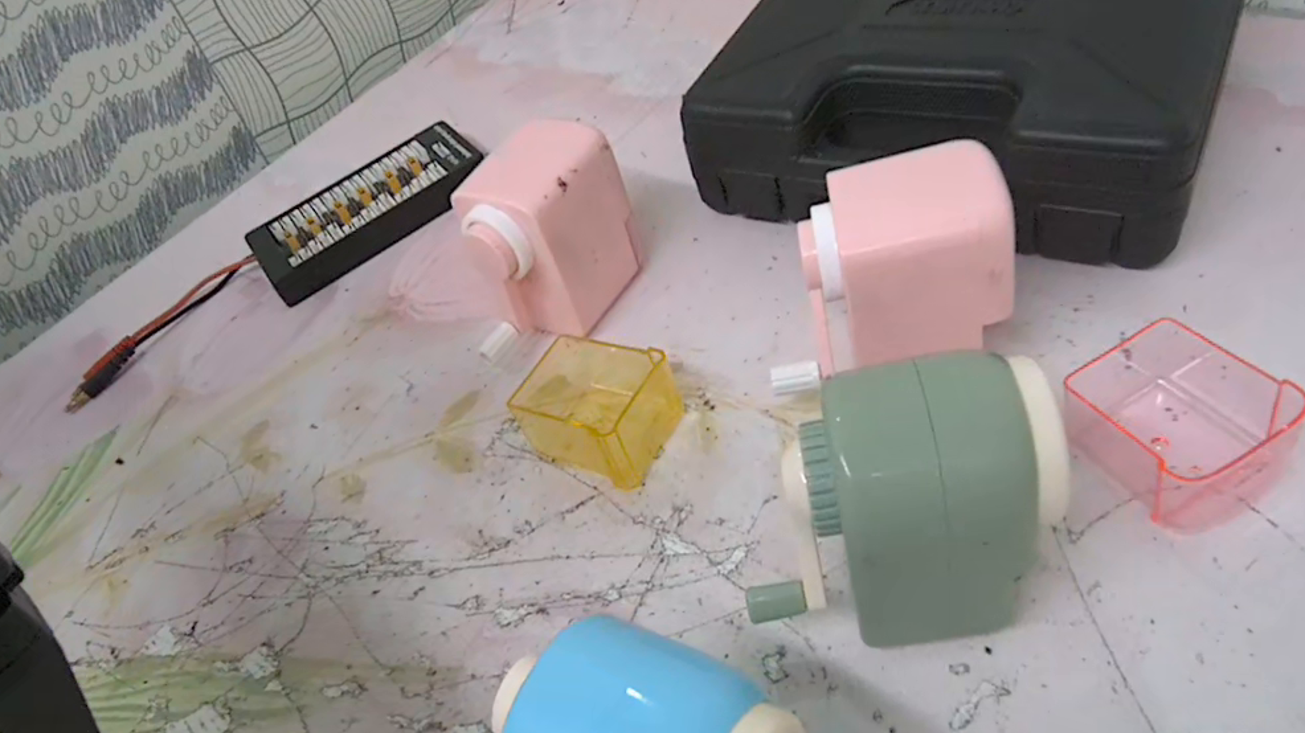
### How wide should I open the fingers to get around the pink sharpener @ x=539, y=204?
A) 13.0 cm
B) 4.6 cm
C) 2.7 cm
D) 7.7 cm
D) 7.7 cm

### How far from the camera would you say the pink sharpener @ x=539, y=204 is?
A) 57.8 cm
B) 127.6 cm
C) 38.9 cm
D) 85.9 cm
C) 38.9 cm

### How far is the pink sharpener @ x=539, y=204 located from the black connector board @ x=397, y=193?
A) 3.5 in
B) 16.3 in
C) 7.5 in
C) 7.5 in

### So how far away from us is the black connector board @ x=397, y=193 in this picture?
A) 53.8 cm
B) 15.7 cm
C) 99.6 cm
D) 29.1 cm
A) 53.8 cm

